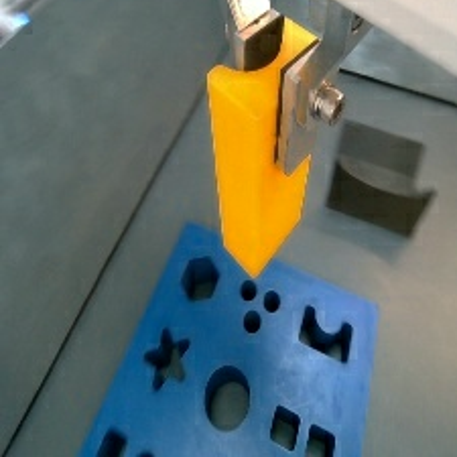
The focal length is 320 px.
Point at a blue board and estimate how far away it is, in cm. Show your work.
Location: (297, 348)
Edge pixels: (135, 338), (362, 437)
Apparent size = √((362 - 135)² + (437 - 338)²) = 248 px
Real size ≈ 22.5 cm
Distance = focal length × real size / apparent size = 320 × 22.5 / 248 = 29.0 cm
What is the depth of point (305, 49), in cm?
13.6
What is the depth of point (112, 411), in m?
0.288
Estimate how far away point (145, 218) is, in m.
0.443
